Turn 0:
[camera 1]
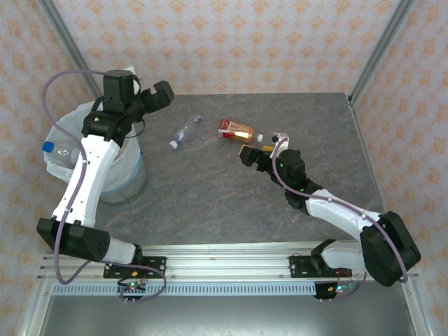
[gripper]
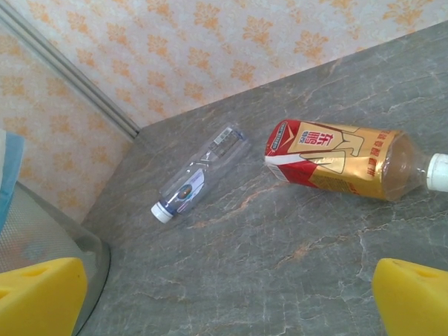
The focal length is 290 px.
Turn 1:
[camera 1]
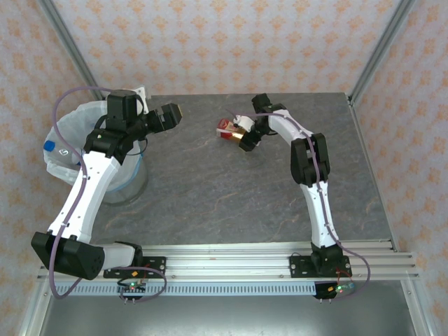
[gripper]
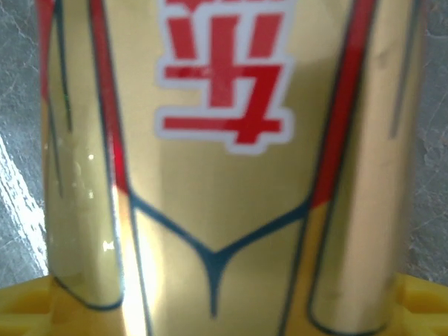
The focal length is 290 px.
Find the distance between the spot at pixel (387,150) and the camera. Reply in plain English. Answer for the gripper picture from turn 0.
I'd estimate 24.0 cm.
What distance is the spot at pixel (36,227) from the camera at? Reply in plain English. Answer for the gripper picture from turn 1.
It's about 10.0 cm away.
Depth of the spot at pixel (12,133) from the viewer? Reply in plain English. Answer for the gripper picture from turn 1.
Roughly 9.9 cm.
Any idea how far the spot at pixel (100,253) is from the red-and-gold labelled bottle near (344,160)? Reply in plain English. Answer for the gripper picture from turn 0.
Looks like 42.1 cm.
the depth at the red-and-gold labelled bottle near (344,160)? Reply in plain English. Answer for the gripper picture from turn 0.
It's about 26.5 cm away.
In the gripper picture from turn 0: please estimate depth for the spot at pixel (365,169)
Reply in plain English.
Roughly 25.0 cm from the viewpoint.
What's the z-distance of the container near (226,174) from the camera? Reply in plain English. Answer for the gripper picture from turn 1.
4.3 cm, roughly.
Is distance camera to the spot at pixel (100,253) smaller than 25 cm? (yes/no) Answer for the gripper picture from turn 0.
No
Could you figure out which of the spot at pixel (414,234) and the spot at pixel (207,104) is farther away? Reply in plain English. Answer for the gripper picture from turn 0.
The spot at pixel (207,104) is farther.
